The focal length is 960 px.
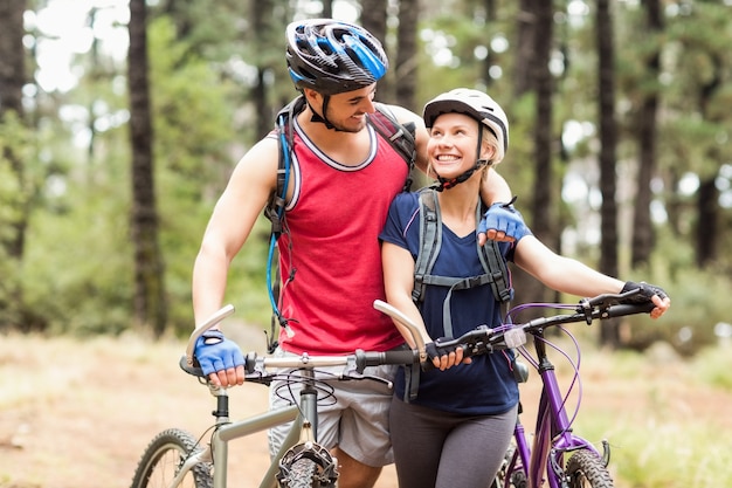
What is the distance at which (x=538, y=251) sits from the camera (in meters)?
3.72

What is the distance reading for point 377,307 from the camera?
10.3ft

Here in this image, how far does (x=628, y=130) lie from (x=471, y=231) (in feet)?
81.1

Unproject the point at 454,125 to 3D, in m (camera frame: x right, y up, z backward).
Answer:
(0.34, 0.46, -3.73)

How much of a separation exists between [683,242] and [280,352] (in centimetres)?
3297

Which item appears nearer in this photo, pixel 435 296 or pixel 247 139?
pixel 435 296

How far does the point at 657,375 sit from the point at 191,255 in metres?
10.0

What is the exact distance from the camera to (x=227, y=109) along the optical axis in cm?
2344

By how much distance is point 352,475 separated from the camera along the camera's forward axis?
4.16m

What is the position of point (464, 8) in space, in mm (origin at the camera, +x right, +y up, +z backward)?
(3279, 7799, -31891)

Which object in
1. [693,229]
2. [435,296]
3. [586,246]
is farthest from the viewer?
[586,246]

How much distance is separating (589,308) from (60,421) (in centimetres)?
709

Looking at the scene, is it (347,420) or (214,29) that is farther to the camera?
(214,29)

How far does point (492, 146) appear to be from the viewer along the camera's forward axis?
378 centimetres

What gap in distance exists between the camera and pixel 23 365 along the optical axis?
12812 millimetres

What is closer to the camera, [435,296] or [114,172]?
[435,296]

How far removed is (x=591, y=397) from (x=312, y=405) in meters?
10.5

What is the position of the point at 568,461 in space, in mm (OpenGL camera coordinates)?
(715, -766, -3385)

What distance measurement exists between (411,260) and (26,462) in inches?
184

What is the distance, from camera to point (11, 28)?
63.3 feet

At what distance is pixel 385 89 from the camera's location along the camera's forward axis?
12.6 m

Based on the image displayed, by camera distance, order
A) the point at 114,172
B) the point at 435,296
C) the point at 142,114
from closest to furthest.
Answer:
the point at 435,296 → the point at 142,114 → the point at 114,172

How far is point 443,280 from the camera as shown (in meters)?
3.67
